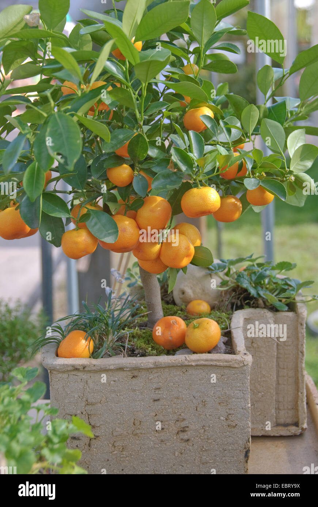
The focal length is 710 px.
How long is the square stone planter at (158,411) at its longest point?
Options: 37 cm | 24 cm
24 cm

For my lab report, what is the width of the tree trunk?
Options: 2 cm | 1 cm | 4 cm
2 cm

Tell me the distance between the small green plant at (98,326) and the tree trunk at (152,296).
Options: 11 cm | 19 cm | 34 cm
11 cm

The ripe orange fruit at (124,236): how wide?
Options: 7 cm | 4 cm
4 cm

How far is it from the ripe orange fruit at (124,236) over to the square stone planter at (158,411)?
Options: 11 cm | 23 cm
23 cm

